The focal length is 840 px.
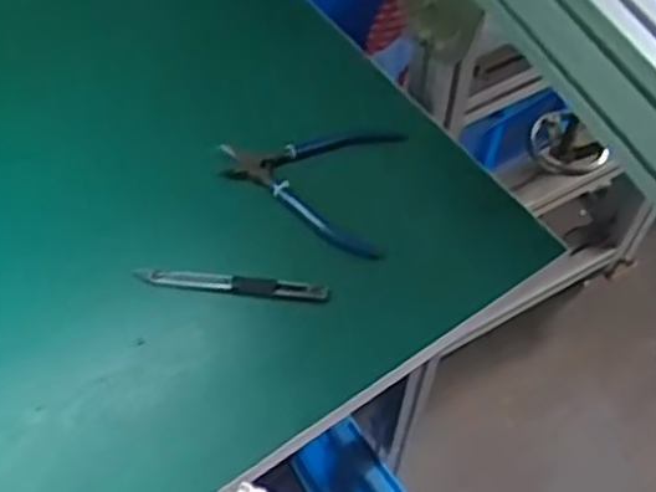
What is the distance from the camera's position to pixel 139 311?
61.0 centimetres

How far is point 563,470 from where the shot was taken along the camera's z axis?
1309mm

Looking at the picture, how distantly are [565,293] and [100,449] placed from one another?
44.19 inches

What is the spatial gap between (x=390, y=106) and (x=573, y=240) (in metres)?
0.71

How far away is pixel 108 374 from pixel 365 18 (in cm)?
96.8

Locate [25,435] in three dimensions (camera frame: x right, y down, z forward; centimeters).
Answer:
(-19.5, 12.2, 54.5)

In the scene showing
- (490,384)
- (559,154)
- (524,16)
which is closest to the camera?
(524,16)

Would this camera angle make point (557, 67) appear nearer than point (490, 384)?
Yes

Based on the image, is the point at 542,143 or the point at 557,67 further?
the point at 542,143

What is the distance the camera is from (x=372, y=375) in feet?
2.00

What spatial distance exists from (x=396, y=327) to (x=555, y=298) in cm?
96.6

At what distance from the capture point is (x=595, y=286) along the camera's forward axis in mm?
1453

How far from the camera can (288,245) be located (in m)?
0.64

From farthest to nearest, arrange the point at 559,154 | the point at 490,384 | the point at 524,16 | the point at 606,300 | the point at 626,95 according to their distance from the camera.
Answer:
the point at 606,300 → the point at 490,384 → the point at 559,154 → the point at 524,16 → the point at 626,95

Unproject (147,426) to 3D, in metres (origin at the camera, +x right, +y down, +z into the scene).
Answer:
(-0.121, 0.121, 0.562)

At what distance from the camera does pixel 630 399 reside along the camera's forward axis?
1322mm

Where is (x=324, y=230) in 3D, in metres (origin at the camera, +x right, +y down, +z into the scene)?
(-0.002, -0.012, 0.640)

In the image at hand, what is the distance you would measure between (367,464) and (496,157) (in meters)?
0.43

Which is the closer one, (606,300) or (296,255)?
(296,255)

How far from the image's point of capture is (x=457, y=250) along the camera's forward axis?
646 mm

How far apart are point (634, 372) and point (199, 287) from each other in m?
0.93

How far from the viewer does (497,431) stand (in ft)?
4.33

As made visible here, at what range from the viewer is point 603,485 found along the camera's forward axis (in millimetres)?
1307
